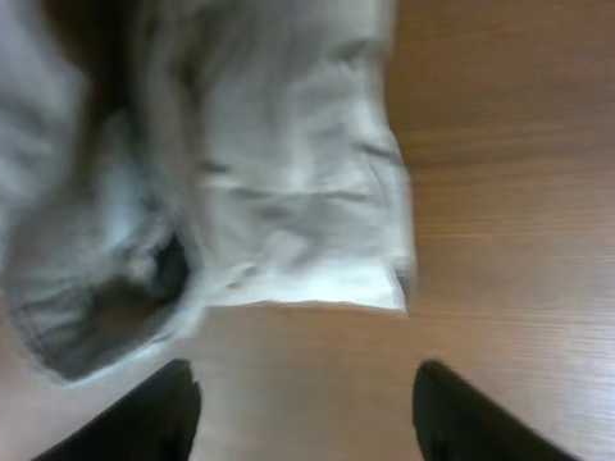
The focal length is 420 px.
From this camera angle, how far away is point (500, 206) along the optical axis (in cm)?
20.4

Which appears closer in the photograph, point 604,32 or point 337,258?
point 604,32

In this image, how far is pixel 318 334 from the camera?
0.255 meters

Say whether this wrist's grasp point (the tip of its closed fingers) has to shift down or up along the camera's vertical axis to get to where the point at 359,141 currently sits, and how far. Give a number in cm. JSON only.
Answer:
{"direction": "up", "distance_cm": 8.1}

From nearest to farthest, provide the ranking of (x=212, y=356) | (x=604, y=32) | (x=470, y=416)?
(x=470, y=416), (x=604, y=32), (x=212, y=356)

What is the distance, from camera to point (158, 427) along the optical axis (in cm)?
7.2

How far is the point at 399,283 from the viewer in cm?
23.0

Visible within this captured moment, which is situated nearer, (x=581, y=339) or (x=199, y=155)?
(x=581, y=339)

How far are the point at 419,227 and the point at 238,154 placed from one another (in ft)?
0.355

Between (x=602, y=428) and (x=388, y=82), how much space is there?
20.6 centimetres

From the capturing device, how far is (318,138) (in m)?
0.223

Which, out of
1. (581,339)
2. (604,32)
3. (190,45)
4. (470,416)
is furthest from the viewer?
(190,45)

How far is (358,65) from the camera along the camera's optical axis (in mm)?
209

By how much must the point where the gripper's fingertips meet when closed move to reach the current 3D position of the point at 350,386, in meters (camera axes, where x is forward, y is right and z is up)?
(0.161, 0.027, -0.061)

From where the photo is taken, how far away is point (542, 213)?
0.198 metres

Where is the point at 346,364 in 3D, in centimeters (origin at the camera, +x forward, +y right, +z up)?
(25.3, 2.4, -8.1)

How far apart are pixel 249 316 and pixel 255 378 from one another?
4.5cm

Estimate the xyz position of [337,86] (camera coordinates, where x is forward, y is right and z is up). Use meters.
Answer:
(0.214, 0.016, 0.074)

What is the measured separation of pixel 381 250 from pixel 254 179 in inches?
3.22

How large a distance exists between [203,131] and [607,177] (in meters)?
0.205

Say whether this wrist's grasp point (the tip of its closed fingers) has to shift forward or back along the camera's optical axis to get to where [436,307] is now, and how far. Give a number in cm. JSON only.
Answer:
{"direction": "forward", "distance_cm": 13.1}

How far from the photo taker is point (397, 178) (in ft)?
0.712

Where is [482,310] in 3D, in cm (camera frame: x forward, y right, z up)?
(21.8, 9.2, -4.2)

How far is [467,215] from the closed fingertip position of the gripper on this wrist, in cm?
14.7

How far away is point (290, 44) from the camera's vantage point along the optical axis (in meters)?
0.215

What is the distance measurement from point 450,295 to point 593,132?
101mm
